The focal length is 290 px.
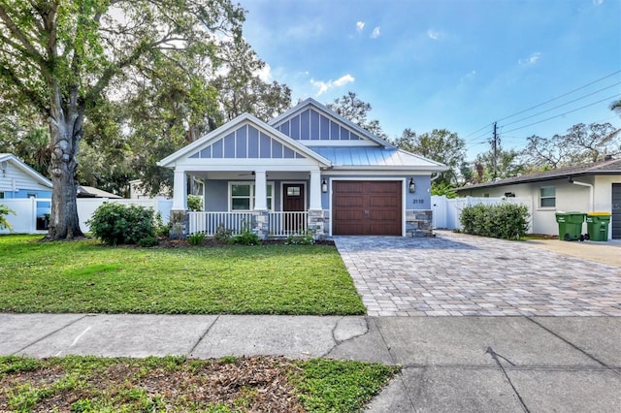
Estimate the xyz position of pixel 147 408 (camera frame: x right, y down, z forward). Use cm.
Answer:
(-113, 140, 204)

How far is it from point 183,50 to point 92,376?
13599 mm

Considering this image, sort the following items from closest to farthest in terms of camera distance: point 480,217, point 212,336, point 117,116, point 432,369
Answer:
point 432,369, point 212,336, point 480,217, point 117,116

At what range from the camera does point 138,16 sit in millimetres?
12031

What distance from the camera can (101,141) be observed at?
631 inches

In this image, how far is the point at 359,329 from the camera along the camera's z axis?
133 inches

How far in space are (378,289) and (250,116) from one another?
783 cm

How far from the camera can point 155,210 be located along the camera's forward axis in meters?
13.8

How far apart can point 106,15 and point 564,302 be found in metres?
16.7

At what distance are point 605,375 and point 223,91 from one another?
2455cm

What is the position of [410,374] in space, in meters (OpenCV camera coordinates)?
(0.85, 1.42, 2.48)

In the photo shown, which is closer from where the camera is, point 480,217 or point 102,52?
point 102,52

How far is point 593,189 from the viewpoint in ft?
38.1

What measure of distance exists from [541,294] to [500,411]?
350 centimetres

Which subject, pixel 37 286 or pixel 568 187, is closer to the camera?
pixel 37 286

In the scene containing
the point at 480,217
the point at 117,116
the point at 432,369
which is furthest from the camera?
the point at 117,116

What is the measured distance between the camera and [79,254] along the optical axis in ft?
26.3

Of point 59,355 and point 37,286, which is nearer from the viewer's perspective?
point 59,355

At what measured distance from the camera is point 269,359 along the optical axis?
2689 millimetres

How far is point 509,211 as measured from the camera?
11539 mm

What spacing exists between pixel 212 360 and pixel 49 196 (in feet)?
74.9

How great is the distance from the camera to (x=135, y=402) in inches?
82.4

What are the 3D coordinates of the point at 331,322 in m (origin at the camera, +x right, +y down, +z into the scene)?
(0.25, 1.40, 3.56)
